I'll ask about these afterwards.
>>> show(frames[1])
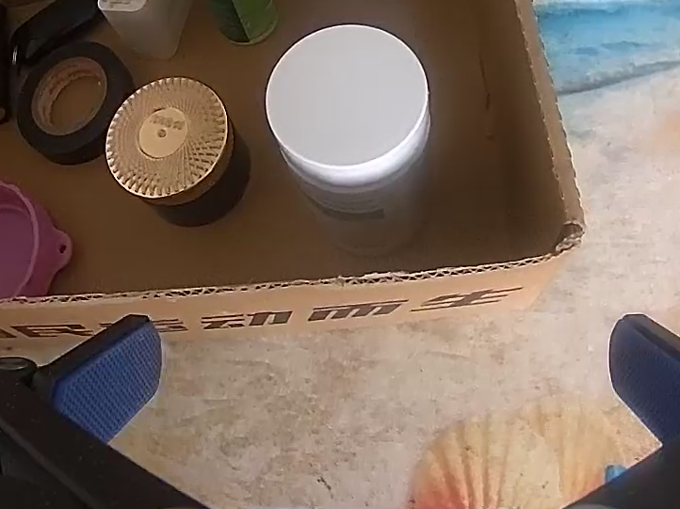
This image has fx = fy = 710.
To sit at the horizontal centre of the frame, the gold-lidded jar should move right.
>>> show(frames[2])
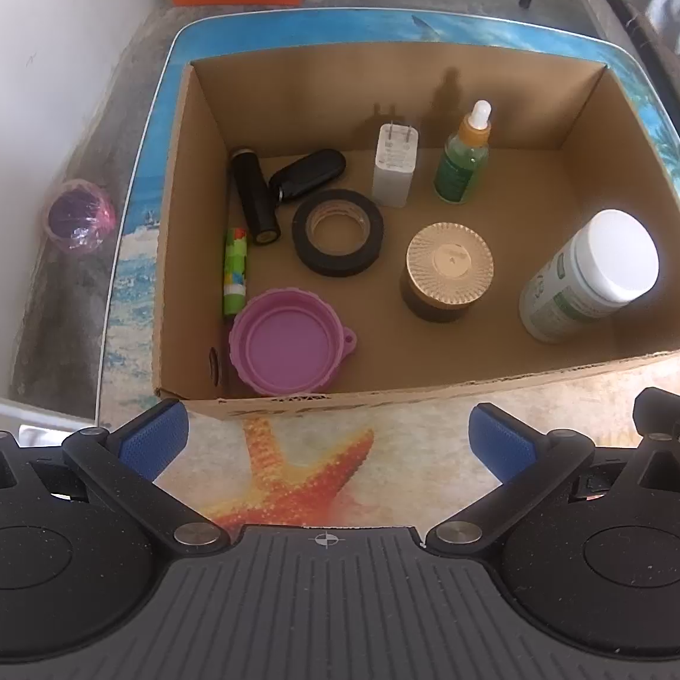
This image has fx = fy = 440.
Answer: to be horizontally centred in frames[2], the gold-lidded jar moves left.
